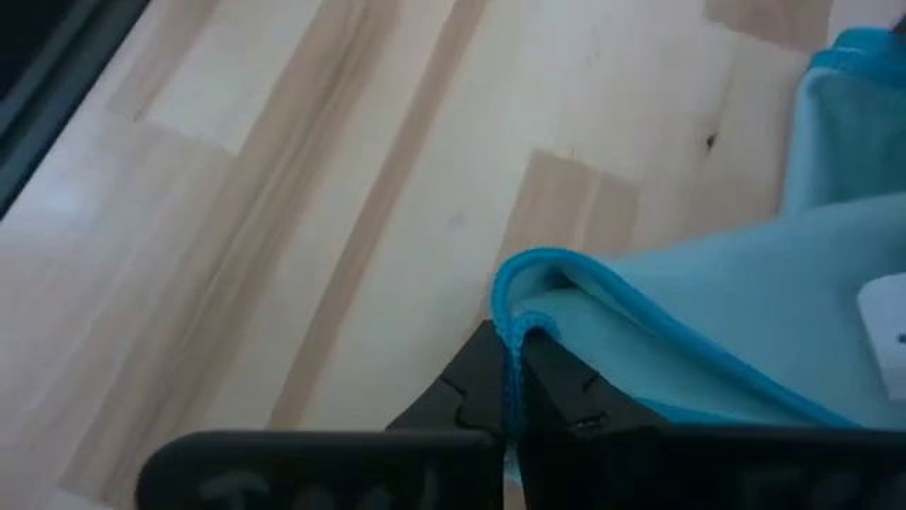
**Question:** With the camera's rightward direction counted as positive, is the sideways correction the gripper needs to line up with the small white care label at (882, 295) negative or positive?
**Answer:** positive

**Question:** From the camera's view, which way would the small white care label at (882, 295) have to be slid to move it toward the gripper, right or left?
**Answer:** left

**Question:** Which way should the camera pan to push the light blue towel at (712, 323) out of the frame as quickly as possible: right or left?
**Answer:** left

